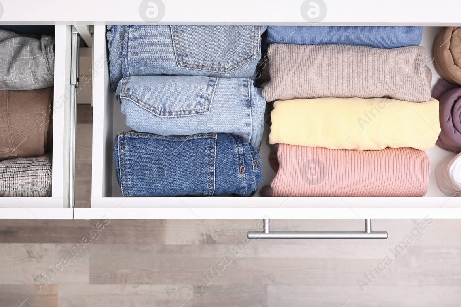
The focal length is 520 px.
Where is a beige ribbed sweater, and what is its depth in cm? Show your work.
Position in the image: (346, 72)
Edge pixels: (269, 70), (430, 74)
Apparent size = √((430 - 269)² + (74 - 70)²) = 161 px
Real size ≈ 23.6 cm
Depth = focal length × real size / apparent size = 520 × 23.6 / 161 = 76.2 cm
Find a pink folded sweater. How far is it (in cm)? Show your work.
Position in the image: (348, 173)
Edge pixels: (270, 165), (429, 173)
Apparent size = √((429 - 270)² + (173 - 165)²) = 159 px
Real size ≈ 23.4 cm
Depth = focal length × real size / apparent size = 520 × 23.4 / 159 = 76.5 cm
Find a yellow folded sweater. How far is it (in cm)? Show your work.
Position in the image: (355, 123)
Edge pixels: (272, 122), (439, 125)
Apparent size = √((439 - 272)² + (125 - 122)²) = 167 px
Real size ≈ 24.1 cm
Depth = focal length × real size / apparent size = 520 × 24.1 / 167 = 75.0 cm
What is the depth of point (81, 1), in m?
0.714
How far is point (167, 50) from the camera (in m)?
0.759
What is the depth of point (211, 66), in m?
0.761
